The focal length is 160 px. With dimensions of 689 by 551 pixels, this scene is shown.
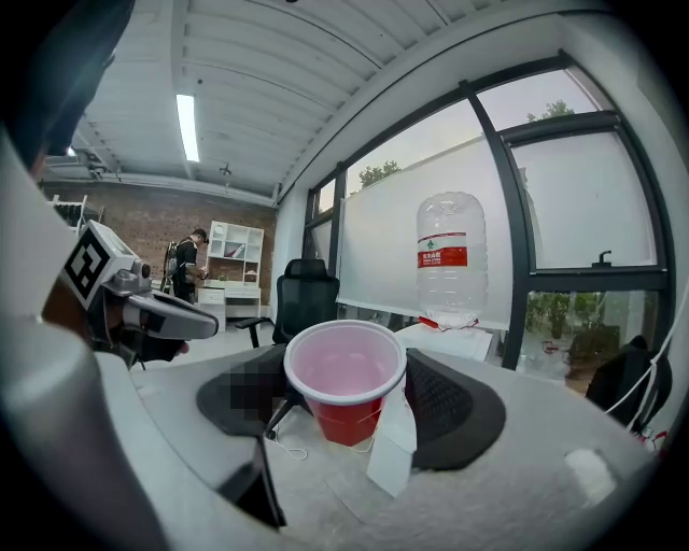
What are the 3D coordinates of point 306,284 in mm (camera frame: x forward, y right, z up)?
(1255, -295, -86)

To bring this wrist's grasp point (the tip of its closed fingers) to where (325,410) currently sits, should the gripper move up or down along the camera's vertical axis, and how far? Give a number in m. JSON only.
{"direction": "down", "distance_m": 0.017}

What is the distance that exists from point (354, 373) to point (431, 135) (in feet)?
5.396

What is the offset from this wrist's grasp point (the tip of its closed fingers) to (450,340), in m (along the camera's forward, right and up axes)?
(0.297, 0.315, -0.141)

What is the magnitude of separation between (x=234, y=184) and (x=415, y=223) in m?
3.447

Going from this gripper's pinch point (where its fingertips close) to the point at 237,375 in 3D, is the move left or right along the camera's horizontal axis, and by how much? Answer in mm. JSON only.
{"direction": "left", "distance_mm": 37}

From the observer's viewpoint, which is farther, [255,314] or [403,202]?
[255,314]

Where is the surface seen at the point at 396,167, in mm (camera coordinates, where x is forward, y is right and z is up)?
(1282, 477, 963)

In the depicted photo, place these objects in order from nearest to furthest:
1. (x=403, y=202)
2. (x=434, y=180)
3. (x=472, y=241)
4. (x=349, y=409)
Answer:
(x=349, y=409) → (x=472, y=241) → (x=434, y=180) → (x=403, y=202)

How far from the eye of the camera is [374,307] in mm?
1414

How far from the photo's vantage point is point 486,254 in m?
0.405

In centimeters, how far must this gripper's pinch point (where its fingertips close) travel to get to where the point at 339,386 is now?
3.2

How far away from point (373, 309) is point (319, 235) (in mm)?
1423

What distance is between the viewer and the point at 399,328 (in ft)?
4.055

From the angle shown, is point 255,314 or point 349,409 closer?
point 349,409

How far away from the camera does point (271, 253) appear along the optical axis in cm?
320.5

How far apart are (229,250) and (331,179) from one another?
2.186 meters

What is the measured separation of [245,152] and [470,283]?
9.773 ft

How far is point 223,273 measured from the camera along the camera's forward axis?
2.645 metres

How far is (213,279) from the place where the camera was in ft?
8.341

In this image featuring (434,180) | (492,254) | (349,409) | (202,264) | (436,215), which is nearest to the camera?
(349,409)

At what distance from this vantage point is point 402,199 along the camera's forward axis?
4.025 ft

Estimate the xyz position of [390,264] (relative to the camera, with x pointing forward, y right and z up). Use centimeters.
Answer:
(131.3, 38.2, 7.9)

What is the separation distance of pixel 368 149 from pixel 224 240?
2.753m

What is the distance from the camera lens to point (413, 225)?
1139 mm

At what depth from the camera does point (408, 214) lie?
3.864 ft
